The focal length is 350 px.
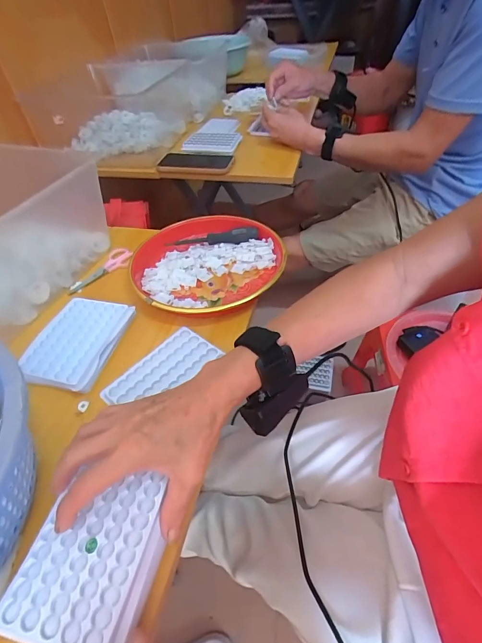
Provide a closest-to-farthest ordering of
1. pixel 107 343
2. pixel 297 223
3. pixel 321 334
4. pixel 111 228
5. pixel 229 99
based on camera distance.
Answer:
pixel 321 334
pixel 107 343
pixel 111 228
pixel 229 99
pixel 297 223

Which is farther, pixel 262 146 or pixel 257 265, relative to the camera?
pixel 262 146

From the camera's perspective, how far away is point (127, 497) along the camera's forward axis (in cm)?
27.6

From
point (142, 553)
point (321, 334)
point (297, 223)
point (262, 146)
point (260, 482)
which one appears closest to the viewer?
point (142, 553)

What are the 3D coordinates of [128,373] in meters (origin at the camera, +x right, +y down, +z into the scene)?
(-0.127, 0.058, 0.390)

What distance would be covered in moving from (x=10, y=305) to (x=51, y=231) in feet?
0.44

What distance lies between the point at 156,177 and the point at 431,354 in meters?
0.68

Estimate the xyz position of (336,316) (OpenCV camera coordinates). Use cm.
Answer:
(8.6, -0.5, 31.0)

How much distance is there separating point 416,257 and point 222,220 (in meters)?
0.35

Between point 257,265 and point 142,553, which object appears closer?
point 142,553

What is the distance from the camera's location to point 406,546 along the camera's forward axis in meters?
0.34

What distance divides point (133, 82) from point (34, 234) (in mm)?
556

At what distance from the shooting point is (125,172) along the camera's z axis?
764mm

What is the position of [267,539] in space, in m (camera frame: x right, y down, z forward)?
(0.034, 0.274, 0.435)

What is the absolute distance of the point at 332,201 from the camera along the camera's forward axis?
3.870 ft

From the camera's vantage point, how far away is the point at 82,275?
534 mm

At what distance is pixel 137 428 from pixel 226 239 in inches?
13.79

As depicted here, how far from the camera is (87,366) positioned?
1.268 feet

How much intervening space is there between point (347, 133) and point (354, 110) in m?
0.25

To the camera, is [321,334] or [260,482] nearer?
[321,334]

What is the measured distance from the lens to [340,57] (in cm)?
219.6

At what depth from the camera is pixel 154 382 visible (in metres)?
0.38

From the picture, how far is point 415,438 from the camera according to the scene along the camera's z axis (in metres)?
0.30
